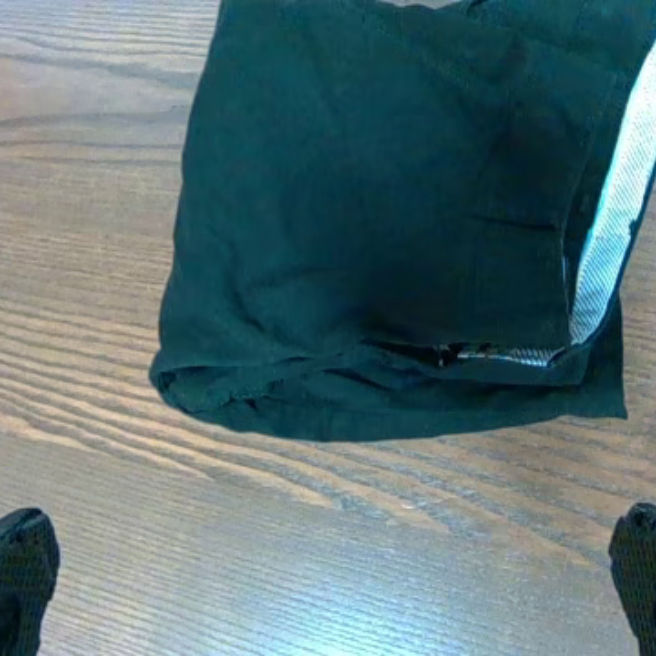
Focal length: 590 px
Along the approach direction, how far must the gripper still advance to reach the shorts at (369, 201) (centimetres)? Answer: 24.2
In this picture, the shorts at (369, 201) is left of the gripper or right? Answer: right
